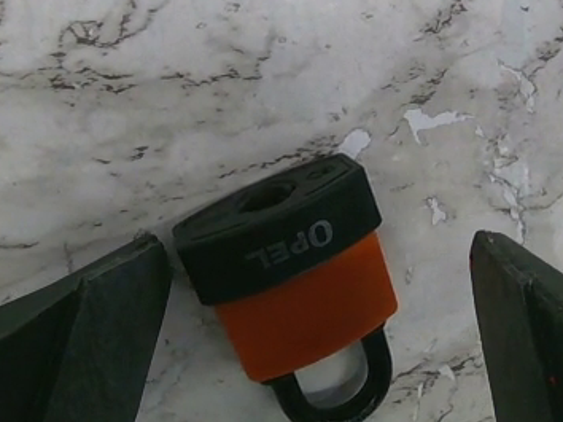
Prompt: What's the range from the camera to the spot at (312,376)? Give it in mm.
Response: Close to 175 mm.

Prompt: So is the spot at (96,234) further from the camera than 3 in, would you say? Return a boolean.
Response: true

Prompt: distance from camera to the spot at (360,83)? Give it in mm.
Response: Roughly 158 mm from the viewpoint.

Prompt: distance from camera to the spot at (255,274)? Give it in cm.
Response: Approximately 13.9 cm.

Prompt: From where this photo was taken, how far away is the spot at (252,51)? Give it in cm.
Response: Roughly 15.0 cm.

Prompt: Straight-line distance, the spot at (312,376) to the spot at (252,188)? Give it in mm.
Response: That's roughly 57 mm.

